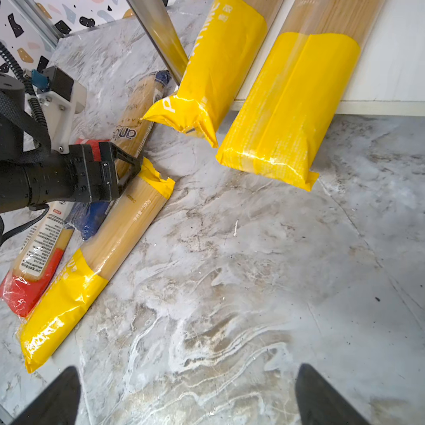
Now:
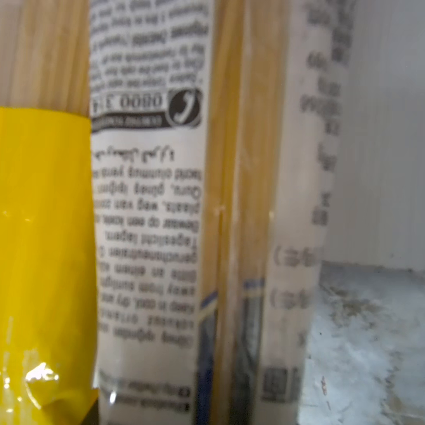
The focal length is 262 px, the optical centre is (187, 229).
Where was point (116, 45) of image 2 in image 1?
out of view
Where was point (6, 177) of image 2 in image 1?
[306, 58]
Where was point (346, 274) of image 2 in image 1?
out of view
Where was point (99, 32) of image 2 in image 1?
out of view
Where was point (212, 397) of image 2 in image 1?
moved
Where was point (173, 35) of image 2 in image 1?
out of view
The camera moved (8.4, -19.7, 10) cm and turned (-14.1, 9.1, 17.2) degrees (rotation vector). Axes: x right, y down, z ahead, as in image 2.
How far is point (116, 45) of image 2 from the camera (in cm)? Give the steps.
In image 1: out of view, so can't triangulate
Estimated depth ≈ 5.7 cm
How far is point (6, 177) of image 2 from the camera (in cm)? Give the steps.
In image 1: (306, 58)
Lens distortion: small, but non-square pixels can throw off triangulation
Estimated depth ≈ 9.8 cm
